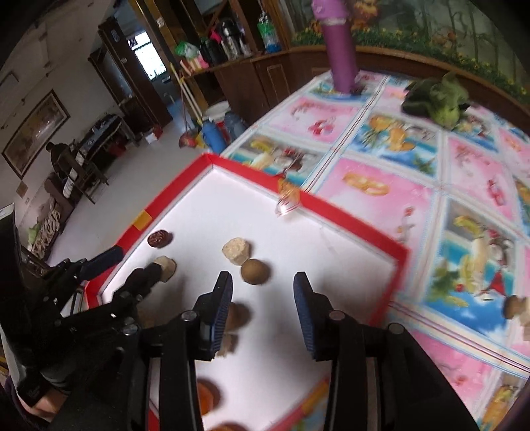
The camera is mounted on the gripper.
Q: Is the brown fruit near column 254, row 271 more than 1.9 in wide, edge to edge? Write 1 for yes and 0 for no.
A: 0
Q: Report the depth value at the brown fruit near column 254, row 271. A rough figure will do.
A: 15 cm
